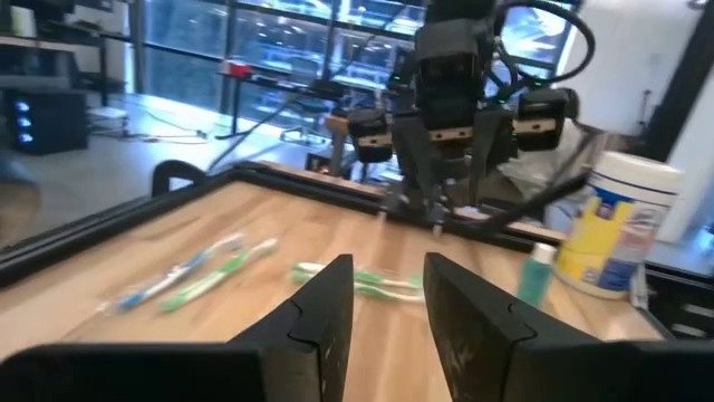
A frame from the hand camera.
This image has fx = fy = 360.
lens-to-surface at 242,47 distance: 15 feet
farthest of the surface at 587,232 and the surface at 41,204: the surface at 41,204
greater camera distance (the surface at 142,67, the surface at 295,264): the surface at 142,67
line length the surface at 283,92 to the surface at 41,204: 10 feet
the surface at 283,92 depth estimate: 15 feet
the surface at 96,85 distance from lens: 13 feet
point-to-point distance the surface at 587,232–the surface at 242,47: 16 feet
